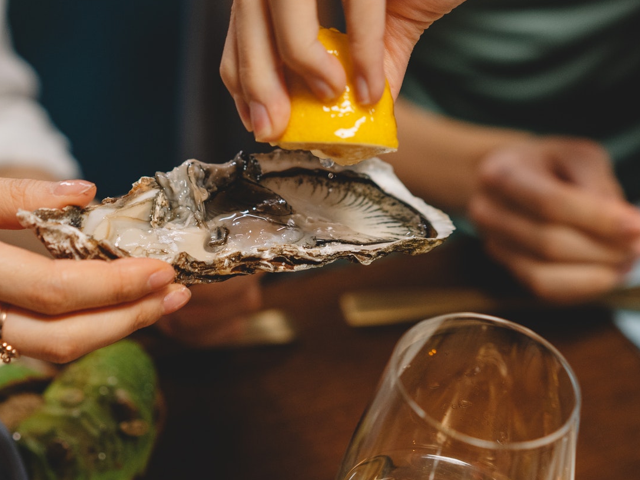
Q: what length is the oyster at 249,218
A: 5.4 inches.
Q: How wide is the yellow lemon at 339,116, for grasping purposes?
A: 1.5 inches.
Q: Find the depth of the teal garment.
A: 20.8 inches.
